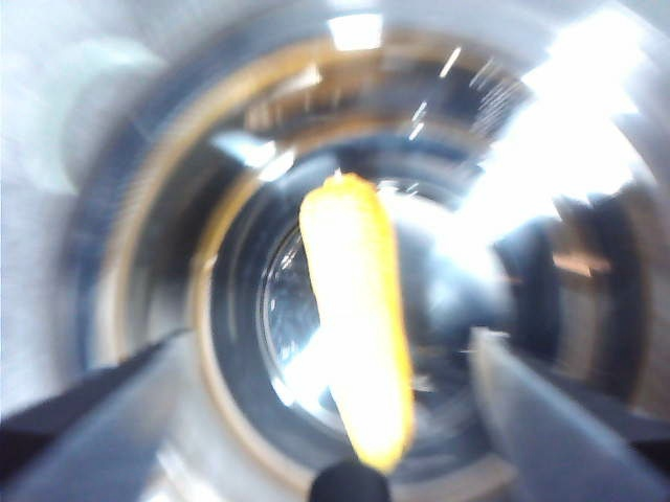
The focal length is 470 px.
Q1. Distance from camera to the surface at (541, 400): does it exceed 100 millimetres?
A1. No.

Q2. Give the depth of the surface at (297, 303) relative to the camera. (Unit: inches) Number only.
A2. 9.5

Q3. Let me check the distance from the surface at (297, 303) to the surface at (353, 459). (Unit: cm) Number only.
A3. 7.9

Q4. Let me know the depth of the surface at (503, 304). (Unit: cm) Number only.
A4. 24.3

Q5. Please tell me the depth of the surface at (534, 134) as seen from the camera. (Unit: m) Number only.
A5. 0.228

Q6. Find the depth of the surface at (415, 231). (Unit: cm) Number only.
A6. 25.3

